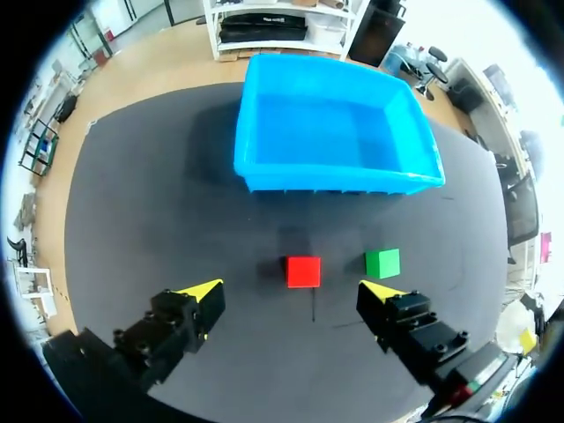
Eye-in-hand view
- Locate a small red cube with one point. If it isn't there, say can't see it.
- (302, 271)
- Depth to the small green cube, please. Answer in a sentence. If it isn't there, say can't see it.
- I'd estimate 0.176 metres.
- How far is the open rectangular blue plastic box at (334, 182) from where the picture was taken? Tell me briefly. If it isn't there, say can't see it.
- About 0.179 metres from the camera.
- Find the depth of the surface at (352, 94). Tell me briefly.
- Around 0.224 metres.
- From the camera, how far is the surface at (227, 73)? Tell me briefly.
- Looks like 1.067 metres.
